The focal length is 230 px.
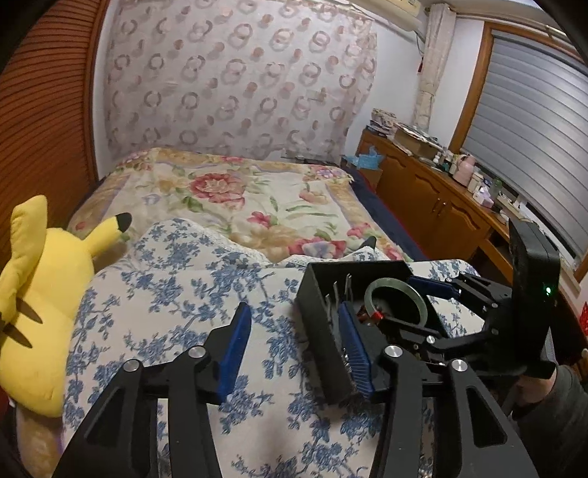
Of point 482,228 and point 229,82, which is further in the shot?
point 229,82

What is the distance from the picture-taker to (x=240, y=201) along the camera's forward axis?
0.914 meters

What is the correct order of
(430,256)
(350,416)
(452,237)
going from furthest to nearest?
1. (430,256)
2. (452,237)
3. (350,416)

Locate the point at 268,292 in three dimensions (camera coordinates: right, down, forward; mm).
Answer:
(-29, 60, 253)

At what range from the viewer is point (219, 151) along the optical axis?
1.833m

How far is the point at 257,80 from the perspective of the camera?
5.010 feet

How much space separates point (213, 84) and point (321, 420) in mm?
2001

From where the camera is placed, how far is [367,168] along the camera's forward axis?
1798mm

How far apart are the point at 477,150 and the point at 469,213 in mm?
765

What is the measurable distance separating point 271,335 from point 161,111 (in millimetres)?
1964

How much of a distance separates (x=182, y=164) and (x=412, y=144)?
1608mm

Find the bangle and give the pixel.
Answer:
(395, 285)

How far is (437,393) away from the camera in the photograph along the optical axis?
5.8cm

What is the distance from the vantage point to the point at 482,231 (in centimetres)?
102.4

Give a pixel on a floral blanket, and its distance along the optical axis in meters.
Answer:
(236,197), 0.935 meters

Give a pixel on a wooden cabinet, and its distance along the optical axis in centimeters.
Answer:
[439,205], 132.8 centimeters

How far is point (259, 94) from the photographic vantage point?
1609 millimetres

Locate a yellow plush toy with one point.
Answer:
(38,295)

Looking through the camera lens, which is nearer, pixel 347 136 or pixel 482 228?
pixel 482 228

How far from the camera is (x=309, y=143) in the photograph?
2.001 meters

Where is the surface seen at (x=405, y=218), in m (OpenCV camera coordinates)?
(0.854, -0.163, 1.626)

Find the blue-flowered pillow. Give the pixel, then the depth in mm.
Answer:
(176, 295), 221 mm
